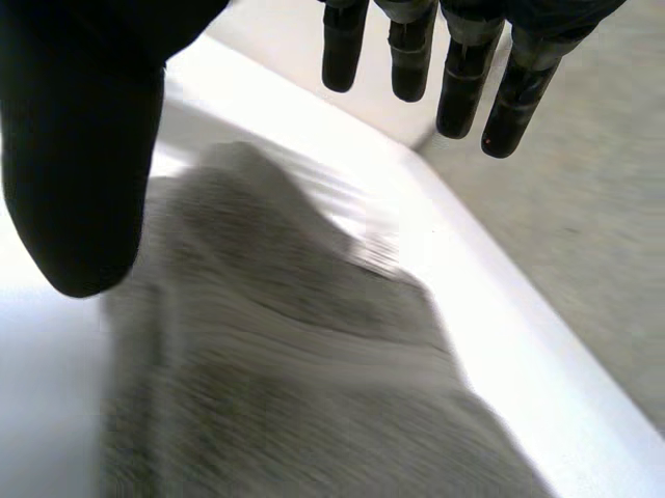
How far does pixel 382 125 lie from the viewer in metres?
0.804

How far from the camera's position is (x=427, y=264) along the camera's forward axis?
448 mm

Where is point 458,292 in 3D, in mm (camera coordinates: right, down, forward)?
(141, 51, 445)

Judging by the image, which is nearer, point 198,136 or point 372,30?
point 198,136

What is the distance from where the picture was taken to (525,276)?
0.665 metres

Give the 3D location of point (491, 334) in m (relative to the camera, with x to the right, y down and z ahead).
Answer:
(0.168, 0.092, 0.419)

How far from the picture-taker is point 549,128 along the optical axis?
68.5 centimetres

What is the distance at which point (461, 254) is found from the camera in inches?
21.45

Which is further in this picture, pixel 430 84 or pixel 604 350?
pixel 430 84

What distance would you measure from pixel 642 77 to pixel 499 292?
1.304 feet

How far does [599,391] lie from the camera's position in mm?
484

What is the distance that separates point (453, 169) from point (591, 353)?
406mm

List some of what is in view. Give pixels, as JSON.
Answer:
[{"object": "towel", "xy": [292, 393]}]

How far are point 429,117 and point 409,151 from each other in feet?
0.264

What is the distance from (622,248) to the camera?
1.879ft

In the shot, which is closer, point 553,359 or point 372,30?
point 553,359

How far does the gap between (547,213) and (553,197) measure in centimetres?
2.7

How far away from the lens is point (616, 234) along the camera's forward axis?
22.92 inches
